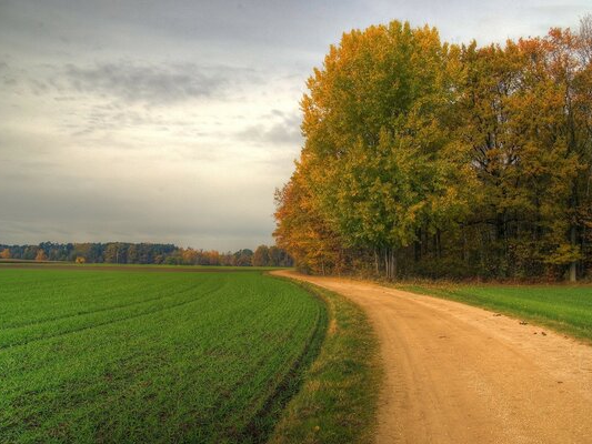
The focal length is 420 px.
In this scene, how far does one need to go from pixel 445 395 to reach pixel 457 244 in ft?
112

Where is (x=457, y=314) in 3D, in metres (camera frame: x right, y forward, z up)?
(5.89, 15.43, -3.39)

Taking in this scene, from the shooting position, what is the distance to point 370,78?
29898 mm

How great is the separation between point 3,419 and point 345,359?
6053 mm

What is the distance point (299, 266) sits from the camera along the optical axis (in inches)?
2594

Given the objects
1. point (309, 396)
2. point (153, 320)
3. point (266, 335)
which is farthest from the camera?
point (153, 320)

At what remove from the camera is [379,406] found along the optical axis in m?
6.53

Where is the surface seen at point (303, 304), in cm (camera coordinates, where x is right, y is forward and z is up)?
(37, 1984, -387)

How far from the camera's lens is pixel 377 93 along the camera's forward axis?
30.5 m

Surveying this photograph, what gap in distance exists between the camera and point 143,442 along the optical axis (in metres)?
5.46

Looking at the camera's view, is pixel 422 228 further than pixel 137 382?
Yes

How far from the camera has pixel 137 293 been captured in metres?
26.1

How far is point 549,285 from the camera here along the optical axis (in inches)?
1260

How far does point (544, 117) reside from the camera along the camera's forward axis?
31835 millimetres

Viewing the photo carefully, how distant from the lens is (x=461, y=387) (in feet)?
23.7

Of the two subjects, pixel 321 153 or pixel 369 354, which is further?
pixel 321 153

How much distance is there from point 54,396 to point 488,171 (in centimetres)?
3398

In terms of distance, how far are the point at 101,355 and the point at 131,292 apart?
17887 mm

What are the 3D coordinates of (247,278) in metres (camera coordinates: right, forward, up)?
(-5.38, 46.94, -6.19)

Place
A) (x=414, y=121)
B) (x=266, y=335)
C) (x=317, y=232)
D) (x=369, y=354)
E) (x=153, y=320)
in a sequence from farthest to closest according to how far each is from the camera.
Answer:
1. (x=317, y=232)
2. (x=414, y=121)
3. (x=153, y=320)
4. (x=266, y=335)
5. (x=369, y=354)

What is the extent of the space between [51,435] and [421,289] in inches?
898

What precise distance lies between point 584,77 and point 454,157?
14.2 m

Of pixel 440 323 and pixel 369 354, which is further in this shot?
pixel 440 323
